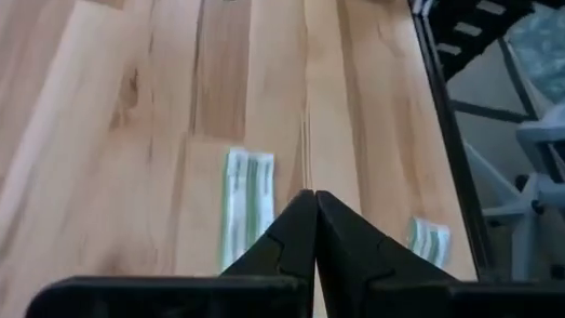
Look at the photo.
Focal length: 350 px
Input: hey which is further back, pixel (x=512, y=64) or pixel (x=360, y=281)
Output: pixel (x=512, y=64)
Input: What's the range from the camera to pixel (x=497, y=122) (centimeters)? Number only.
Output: 174.2
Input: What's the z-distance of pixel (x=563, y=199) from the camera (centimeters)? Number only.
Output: 86.5
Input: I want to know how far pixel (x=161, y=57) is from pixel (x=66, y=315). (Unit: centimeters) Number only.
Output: 25.0
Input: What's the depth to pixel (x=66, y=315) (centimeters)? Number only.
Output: 3.5
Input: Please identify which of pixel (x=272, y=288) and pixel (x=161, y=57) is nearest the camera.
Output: pixel (x=272, y=288)
